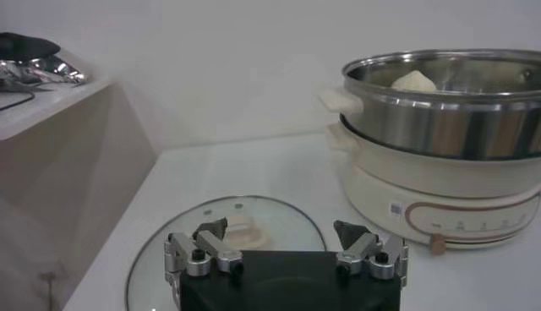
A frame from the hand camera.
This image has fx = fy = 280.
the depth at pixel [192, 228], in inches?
17.9 in
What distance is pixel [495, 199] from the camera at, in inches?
12.9 in
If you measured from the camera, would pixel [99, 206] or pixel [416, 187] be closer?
pixel [416, 187]
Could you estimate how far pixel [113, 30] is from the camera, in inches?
23.7 in
